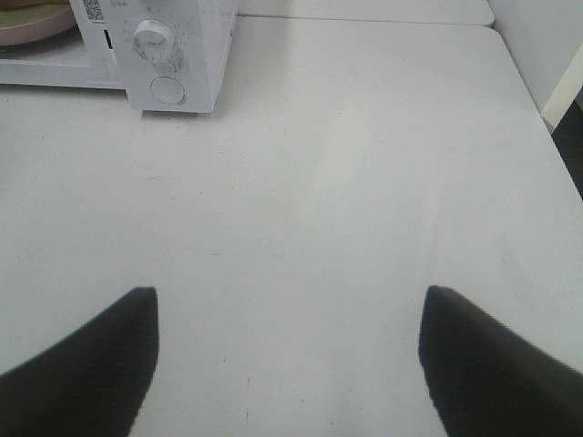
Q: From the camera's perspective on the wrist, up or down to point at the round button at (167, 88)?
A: Up.
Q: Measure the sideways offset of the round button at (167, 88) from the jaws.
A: Left 0.125 m.
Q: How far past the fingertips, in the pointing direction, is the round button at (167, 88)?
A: 0.403 m.
